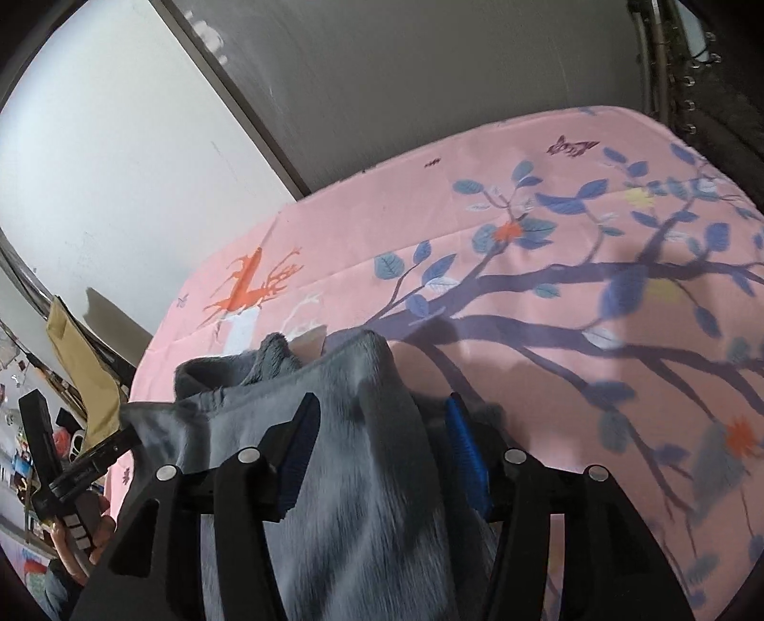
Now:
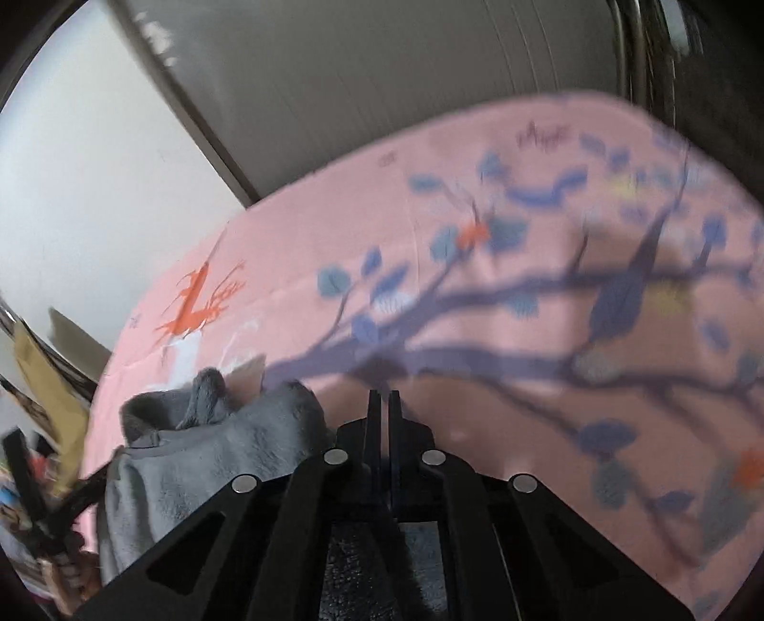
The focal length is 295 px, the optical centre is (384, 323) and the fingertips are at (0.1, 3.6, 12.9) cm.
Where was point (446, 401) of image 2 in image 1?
[483, 361]
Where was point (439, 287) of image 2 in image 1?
[479, 273]
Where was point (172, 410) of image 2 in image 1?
[230, 371]
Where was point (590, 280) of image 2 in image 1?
[604, 270]
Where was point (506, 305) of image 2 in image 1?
[534, 288]
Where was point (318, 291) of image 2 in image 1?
[375, 274]
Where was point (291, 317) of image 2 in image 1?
[350, 295]
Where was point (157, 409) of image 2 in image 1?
[214, 370]
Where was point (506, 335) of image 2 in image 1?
[533, 311]
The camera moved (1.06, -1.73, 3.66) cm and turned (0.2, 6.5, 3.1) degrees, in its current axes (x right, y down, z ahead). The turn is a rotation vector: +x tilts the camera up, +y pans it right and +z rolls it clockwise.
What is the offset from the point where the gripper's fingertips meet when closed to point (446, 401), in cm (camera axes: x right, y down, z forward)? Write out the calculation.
Same point in image 1: (483, 361)
Lens distortion: small
Corrected for the turn = (483, 361) rotated by (-0.2, -6.5, -3.1) degrees = (449, 356)
Parallax in y = 356 − 401 = -45 px
Pixels from centre = 356 − 323 = 33 px
Depth = (focal length × move down − pixels from centre × move ahead) / parallax = (295 × (-1.73) − 33 × 3.66) / (-45) = (-510.35 − 120.78) / (-45) = -631.13 / (-45) = 14.0 cm
Right of the camera ≈ 3.1 cm
Down from the camera ≈ 3.9 cm
From the fingertips = (right, down, depth) − fingertips = (3.1, 3.9, 14.0) − (0.1, 3.6, 12.9) = (3.0, 0.3, 1.1) cm
Is that point where the fingertips would close? maybe
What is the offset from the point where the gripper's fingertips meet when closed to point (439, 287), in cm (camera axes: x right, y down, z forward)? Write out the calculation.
Same point in image 1: (479, 273)
Lens distortion: too large to triangulate
Depth ≈ 17.6 cm
Right of the camera = (x − centre x) × depth / focal length = (439 − 384) × 17.6 / 295 = 3.3 cm
Down from the camera = (y − centre y) × depth / focal length = (287 − 323) × 17.6 / 295 = -2.1 cm
From the fingertips = (right, down, depth) − fingertips = (3.3, -2.1, 17.6) − (0.1, 3.6, 12.9) = (3.2, -5.7, 4.7) cm
Is that point where the fingertips would close? no
